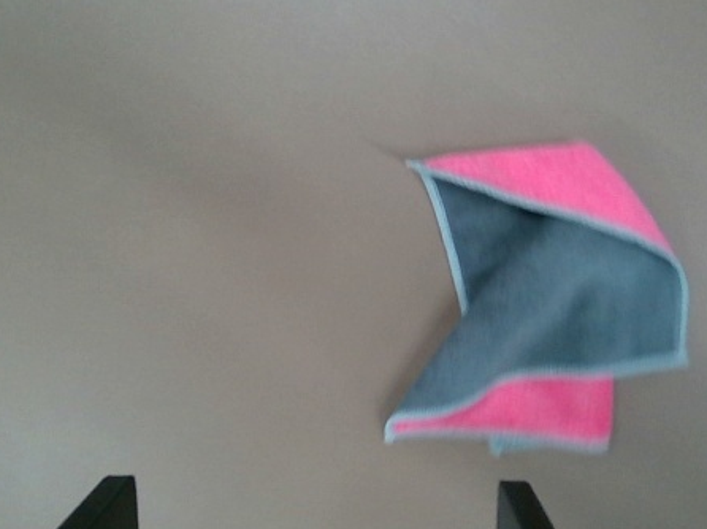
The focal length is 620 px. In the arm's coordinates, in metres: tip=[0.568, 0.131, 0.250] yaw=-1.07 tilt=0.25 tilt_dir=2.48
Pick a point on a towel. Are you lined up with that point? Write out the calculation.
Towel: pixel (569, 281)
Spot straight below the gripper: (430, 279)
Gap right in the picture ≈ 0.087 m
Gap up in the picture ≈ 0.004 m
Picture right, in the arm's axes = (cos(yaw), sin(yaw)) = (cos(-1.07), sin(-1.07)) = (0.480, -0.877)
Picture up, in the arm's axes = (-sin(yaw), cos(yaw)) = (0.877, 0.480)
Move = gap right * picture right + gap up * picture up = 0.087 * (0.480, -0.877) + 0.004 * (0.877, 0.480) = (0.045, -0.074) m
New position = tip + move = (0.568, 0.131) + (0.045, -0.074) = (0.613, 0.057) m
Distance to move = sqrt(0.045^2 + (-0.074)^2) = 0.087 m
Lined up (within 0.02 m)? 0.087 >= 0.02, so no
